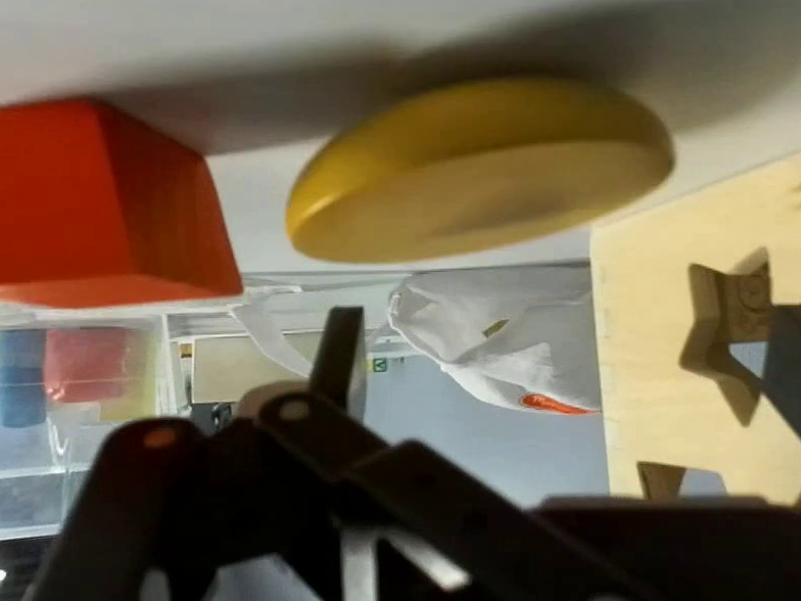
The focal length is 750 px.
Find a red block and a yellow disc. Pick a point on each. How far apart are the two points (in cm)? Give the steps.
Red block: at (84, 216), depth ~ 12.5 cm
Yellow disc: at (498, 159), depth ~ 11.5 cm
Difference across the image ~ 6.9 cm
Depth difference = 12.5 - 11.5 = 1.0 cm
Straight-line distance = sqrt(difference across the image**2 + depth difference**2) = sqrt(6.9**2 + 1.0**2) = 7.0 cm
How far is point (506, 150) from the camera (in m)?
0.11
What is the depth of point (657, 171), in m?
0.13
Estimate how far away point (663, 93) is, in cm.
14.5
